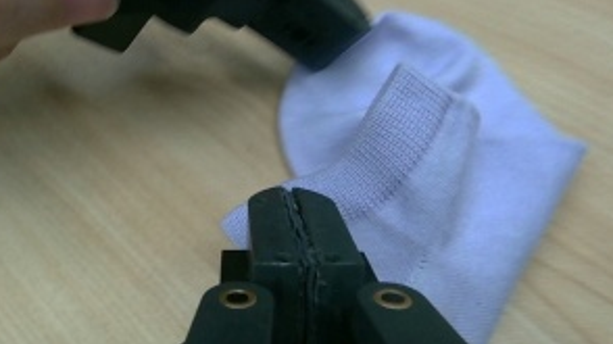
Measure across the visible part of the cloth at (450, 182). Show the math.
Actual span ~ 8.7 cm
Edge pixels: (327, 67), (528, 255)
Span in pixels = sqrt((528 - 327)**2 + (255 - 67)**2) = 275 px
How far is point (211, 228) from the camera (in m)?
0.14
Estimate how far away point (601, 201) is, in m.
0.14
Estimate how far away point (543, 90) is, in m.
0.16
